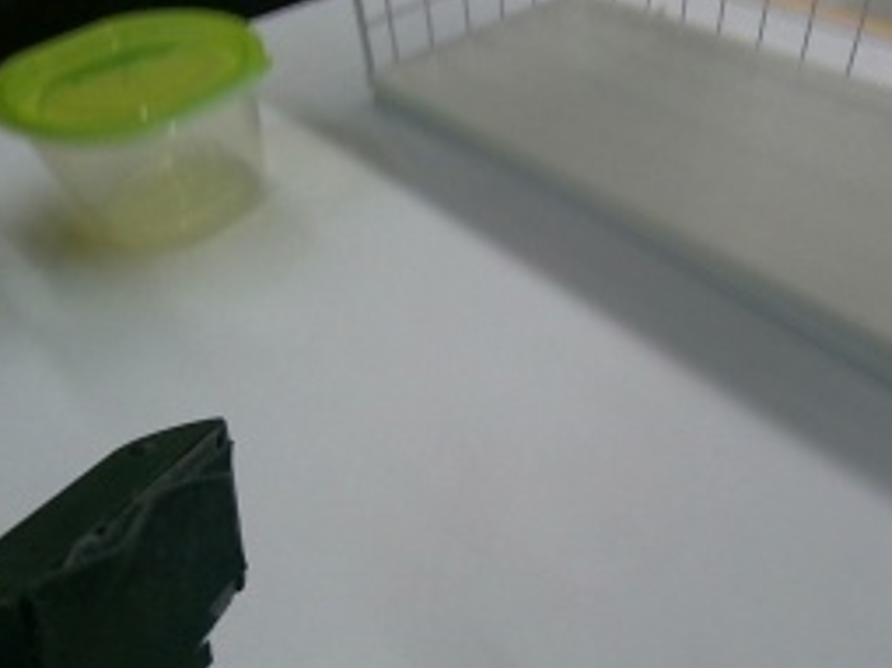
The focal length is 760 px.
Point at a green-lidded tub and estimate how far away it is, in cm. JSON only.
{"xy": [138, 117], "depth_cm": 27.2}
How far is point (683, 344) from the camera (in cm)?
26.4
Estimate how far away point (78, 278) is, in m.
0.309
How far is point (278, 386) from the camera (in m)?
0.263
